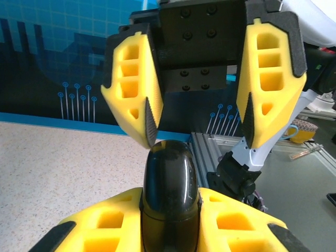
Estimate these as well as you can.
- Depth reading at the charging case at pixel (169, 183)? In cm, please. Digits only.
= 6.8
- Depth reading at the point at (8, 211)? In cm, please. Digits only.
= 42.0
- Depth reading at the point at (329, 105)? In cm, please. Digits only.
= 116.1
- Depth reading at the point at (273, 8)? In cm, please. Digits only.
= 10.9
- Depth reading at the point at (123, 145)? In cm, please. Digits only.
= 66.2
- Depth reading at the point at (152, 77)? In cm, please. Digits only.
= 12.2
